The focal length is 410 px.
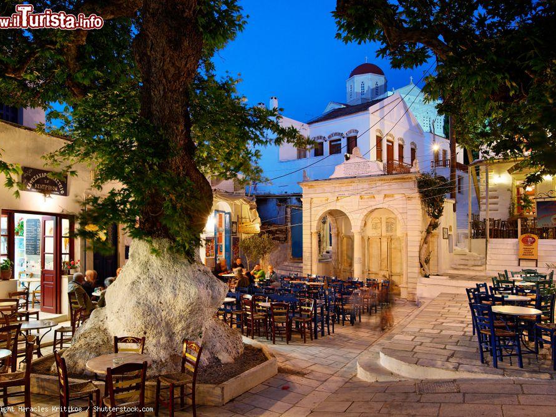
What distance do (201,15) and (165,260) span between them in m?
4.27

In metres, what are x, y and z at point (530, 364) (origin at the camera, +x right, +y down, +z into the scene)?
(4.35, 2.69, 6.88)

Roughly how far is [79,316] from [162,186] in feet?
19.3

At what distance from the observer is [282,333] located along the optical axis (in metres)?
10.9

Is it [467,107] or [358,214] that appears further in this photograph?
[358,214]

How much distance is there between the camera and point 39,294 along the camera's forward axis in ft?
46.3

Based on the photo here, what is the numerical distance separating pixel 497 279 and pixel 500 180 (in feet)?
35.9

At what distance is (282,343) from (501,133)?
6924 mm

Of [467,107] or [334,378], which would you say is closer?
[467,107]

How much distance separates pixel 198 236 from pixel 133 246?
146cm

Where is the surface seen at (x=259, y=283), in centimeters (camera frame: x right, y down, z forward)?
(-63, 266, 1435)

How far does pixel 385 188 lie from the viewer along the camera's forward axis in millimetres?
18518

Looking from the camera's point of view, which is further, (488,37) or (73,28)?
(73,28)

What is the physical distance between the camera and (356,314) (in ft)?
44.8

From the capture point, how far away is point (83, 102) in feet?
23.2

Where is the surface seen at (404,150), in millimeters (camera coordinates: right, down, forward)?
(8314, -3801, 26569)

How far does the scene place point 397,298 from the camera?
1818 centimetres

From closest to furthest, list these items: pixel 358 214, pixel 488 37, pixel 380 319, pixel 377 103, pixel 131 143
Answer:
pixel 488 37 < pixel 131 143 < pixel 380 319 < pixel 358 214 < pixel 377 103

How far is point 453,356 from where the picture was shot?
754 centimetres

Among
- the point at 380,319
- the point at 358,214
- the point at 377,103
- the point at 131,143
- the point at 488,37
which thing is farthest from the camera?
the point at 377,103

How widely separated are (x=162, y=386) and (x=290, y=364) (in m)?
3.08

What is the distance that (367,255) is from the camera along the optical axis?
68.4 ft

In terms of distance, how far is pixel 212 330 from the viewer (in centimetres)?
757
